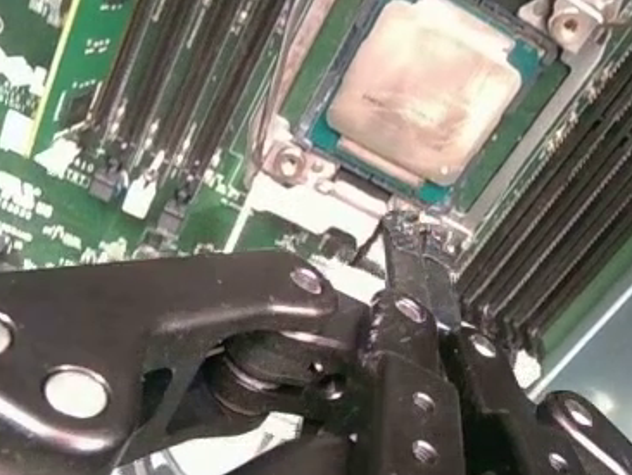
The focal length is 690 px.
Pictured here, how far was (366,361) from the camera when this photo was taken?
0.329 feet

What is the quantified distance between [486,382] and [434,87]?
10.0cm

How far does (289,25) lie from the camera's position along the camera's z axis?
0.188 m

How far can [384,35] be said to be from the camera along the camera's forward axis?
182 millimetres

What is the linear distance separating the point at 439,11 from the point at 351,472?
0.135 metres

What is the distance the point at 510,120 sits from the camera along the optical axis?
199 millimetres

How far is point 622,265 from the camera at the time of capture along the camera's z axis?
0.717 ft

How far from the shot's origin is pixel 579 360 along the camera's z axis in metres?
0.225

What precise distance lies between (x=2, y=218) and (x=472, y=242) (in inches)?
5.86

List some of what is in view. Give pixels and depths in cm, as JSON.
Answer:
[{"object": "cpu", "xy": [425, 99], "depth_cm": 18.9}]

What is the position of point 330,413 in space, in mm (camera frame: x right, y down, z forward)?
(2, 27, 105)

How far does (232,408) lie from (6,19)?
0.458ft

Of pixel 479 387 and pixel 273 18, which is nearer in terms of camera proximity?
pixel 479 387

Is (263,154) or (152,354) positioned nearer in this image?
(152,354)

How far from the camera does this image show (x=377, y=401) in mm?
86

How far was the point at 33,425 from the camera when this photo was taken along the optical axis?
64 millimetres

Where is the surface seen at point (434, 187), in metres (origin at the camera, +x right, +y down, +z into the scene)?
(0.035, -0.015, 0.204)

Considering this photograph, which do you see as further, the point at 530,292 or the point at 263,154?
the point at 530,292
